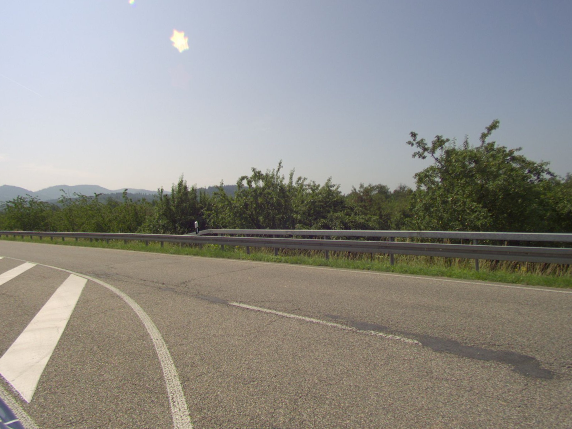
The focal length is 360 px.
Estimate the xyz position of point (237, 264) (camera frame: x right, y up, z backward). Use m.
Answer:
(-1.57, -1.58, -11.53)

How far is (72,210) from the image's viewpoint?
3834cm

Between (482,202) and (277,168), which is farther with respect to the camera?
(277,168)

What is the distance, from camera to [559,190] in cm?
1291

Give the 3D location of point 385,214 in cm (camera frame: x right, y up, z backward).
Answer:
(850, 0, -3120)

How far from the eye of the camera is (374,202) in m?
33.2

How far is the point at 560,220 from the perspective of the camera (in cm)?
1306

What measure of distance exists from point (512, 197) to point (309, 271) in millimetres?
7365

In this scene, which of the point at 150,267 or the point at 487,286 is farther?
the point at 150,267

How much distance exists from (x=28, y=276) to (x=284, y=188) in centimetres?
1136

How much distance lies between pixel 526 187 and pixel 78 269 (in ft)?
46.6

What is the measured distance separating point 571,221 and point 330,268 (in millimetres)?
9584

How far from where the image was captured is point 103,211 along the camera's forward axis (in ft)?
124

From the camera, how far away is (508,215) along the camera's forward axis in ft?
42.2

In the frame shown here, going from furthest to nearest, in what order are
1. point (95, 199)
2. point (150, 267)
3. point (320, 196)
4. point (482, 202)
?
point (95, 199)
point (320, 196)
point (482, 202)
point (150, 267)

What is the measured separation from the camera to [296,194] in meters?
20.4

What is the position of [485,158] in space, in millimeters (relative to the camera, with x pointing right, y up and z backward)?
(6595, 1806, -12236)

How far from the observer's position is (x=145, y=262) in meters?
13.1

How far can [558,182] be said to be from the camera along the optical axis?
13.5 meters

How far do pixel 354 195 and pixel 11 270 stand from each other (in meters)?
27.2

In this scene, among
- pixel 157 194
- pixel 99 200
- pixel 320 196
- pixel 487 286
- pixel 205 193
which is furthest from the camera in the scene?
pixel 99 200

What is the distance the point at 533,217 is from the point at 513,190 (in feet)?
3.65

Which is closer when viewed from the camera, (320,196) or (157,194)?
(320,196)
